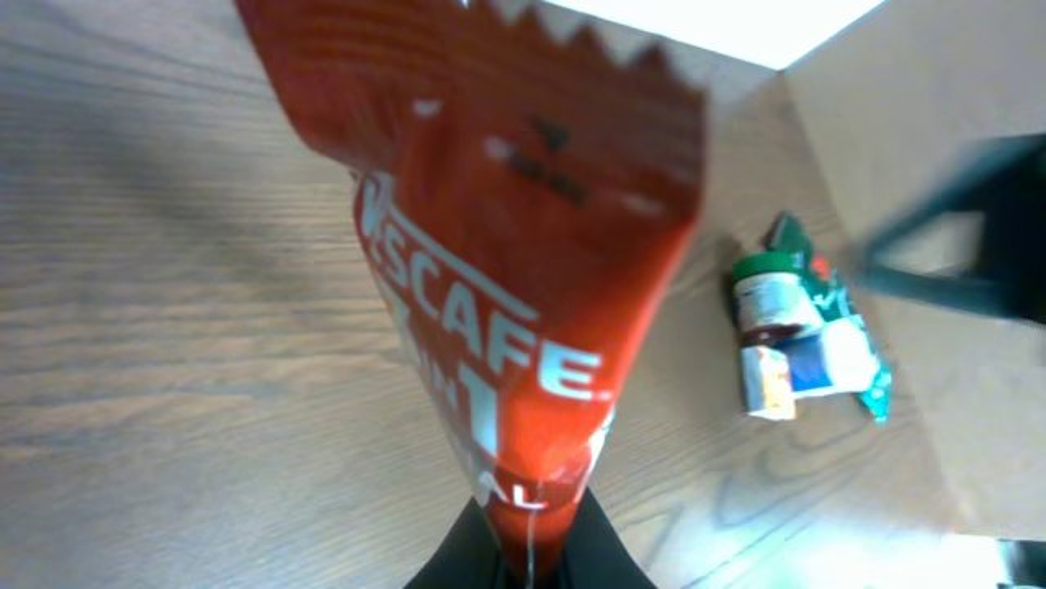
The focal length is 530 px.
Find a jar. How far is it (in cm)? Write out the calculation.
Pixel: (778, 316)
Opposite edges: (762, 254), (784, 338)
Size in pixels = √((784 − 762)² + (338 − 254)²) = 87 px
Actual size ≈ 9.5 cm
Distance = focal length × actual size / size in pixels = 530 × 9.5 / 87 = 57.9 cm
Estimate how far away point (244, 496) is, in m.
0.282
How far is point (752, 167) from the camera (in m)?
0.760
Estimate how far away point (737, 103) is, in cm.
79.4
